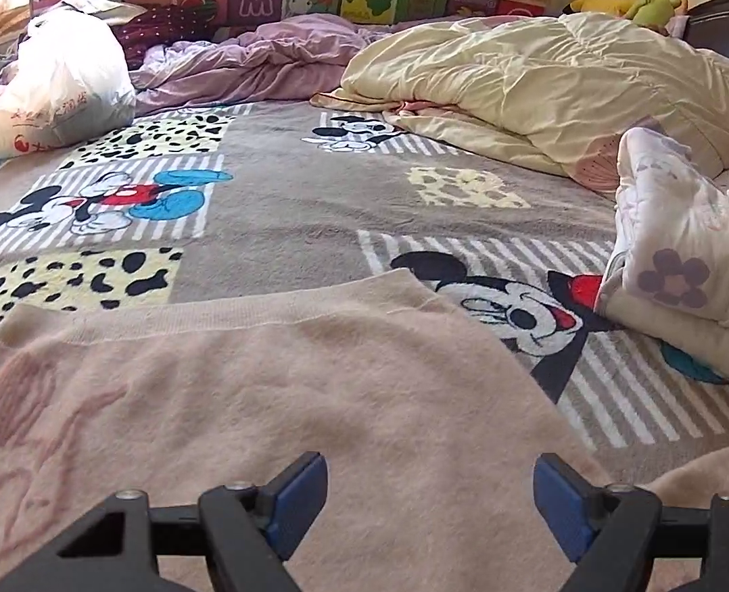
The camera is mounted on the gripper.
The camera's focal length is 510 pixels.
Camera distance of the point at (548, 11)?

About 143.3 cm

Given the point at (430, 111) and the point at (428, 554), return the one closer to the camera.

The point at (428, 554)

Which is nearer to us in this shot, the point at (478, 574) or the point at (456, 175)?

The point at (478, 574)

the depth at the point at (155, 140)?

About 81.5 cm

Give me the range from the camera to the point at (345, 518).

About 24.1 cm

